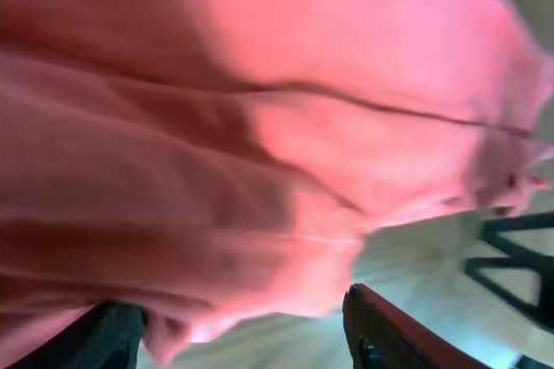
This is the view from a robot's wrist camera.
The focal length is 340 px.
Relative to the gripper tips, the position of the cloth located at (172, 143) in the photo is higher.
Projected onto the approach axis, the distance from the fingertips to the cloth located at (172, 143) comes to 4.8 centimeters.
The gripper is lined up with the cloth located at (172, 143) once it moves 2.6 centimeters to the left and 3.1 centimeters up.
